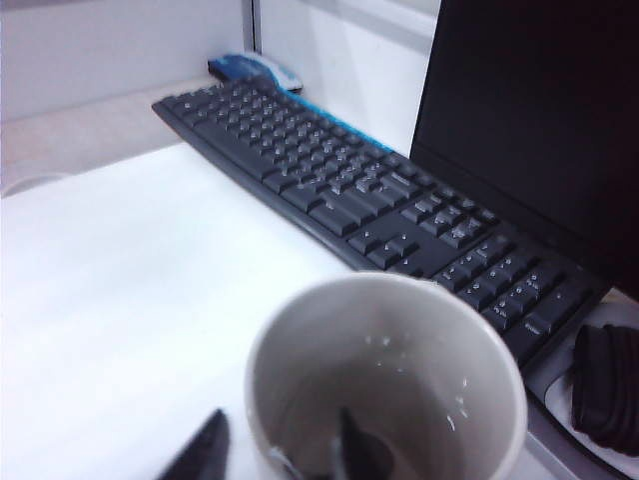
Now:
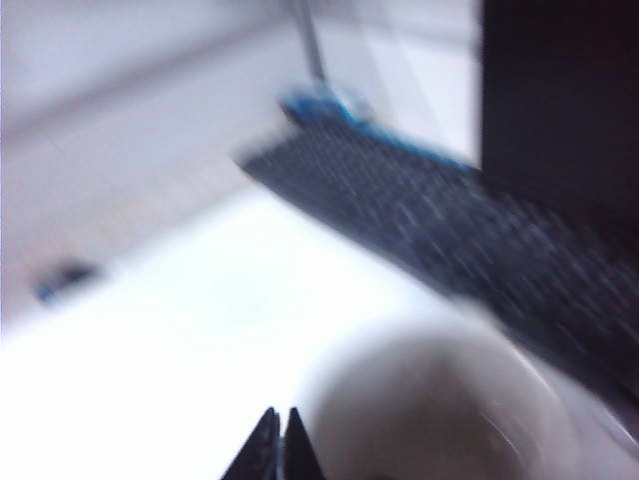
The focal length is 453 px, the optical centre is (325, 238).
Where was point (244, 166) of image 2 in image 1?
[154, 106]
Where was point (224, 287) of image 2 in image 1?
[117, 224]
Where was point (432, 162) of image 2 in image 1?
[359, 138]
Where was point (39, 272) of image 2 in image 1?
out of view
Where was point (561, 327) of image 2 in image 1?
hidden
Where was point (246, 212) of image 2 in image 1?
[154, 153]
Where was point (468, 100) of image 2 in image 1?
[398, 92]
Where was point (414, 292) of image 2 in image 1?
[326, 257]
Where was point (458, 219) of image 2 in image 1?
[379, 193]
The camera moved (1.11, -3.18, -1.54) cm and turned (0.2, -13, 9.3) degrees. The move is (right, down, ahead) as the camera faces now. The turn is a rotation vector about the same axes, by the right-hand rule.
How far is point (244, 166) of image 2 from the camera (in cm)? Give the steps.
Match in image 1: (154, 106)
Lens distortion: small
Corrected for the turn = (154, 106) rotated by (-0.2, 13, -9.3) degrees = (246, 135)
Parallax in y = 135 - 166 = -31 px
Pixels from centre = 135 - 238 = -103 px
Depth = (focal length · move down - pixels from centre · move ahead) / parallax = (453 · (-3.18) - (-103) · (-1.54)) / (-31) = (-1440.54 - 158.62) / (-31) = -1599.16 / (-31) = 51.6 cm
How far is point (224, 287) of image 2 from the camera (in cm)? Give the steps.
Match in image 1: (117, 224)
Lens distortion: small
Corrected for the turn = (117, 224) rotated by (-0.2, 13, -9.3) degrees = (232, 250)
Parallax in y = 250 - 287 = -37 px
Pixels from centre = 250 - 238 = 12 px
Depth = (focal length · move down - pixels from centre · move ahead) / parallax = (453 · (-3.18) - 12 · (-1.54)) / (-37) = (-1440.54 - (-18.48)) / (-37) = -1422.06 / (-37) = 38.4 cm
